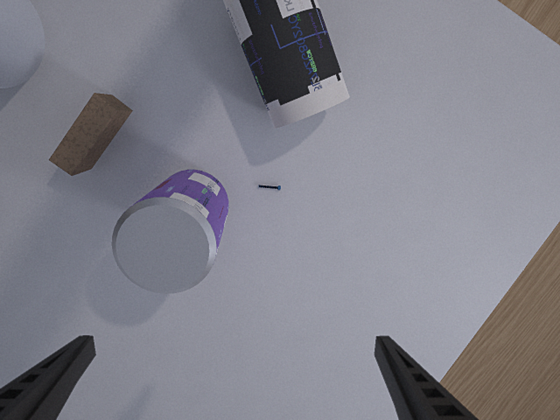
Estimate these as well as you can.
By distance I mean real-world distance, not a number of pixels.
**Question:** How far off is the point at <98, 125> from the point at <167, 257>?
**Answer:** 13.2 centimetres

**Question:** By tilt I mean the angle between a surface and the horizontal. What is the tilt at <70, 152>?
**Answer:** 0 degrees

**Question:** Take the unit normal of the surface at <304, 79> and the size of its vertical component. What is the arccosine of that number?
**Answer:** 2 degrees

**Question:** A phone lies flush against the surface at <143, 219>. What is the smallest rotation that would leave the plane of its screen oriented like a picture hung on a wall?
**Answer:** 90 degrees

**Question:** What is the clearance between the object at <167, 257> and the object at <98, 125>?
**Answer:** 5.8 centimetres

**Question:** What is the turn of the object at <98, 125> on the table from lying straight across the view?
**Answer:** 51 degrees

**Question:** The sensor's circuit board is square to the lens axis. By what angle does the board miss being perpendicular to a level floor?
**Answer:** 75 degrees

